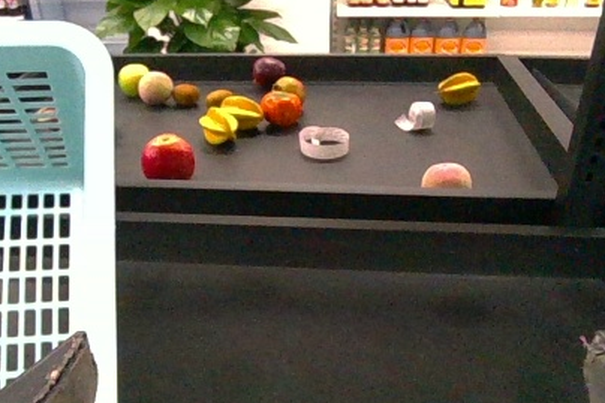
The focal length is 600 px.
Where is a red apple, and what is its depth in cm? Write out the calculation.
Pixel: (166, 153)
Endpoints: (141, 156), (193, 156)
Size in the image = 193 - 141 = 52 px
Real size ≈ 9.3 cm
Distance from the camera = focal length × real size / size in the image = 600 × 9.3 / 52 = 107.3 cm
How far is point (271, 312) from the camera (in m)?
0.758
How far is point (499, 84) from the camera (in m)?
1.439
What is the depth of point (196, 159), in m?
1.173
